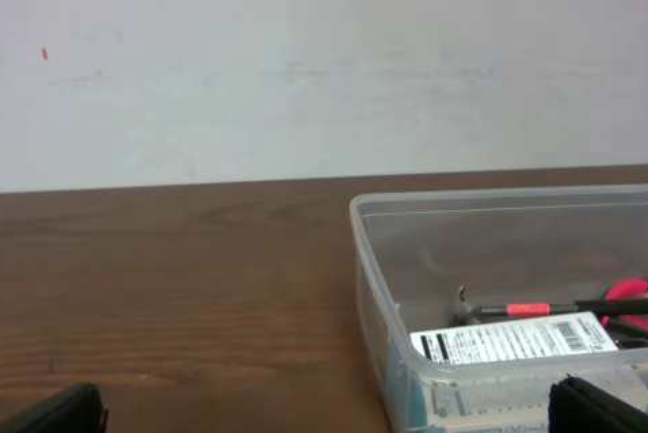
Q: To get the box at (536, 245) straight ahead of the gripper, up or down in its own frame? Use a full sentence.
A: In the gripper's own frame, the vertical direction toward the box at (536, 245) is down.
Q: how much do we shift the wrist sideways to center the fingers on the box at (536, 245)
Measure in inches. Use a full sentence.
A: The left/right gap between the gripper fingers and the box measures 7.2 inches to the right.
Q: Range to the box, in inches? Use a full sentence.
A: The image puts the box at a depth of 15.6 inches.
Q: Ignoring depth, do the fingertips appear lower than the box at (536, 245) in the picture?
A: Yes.
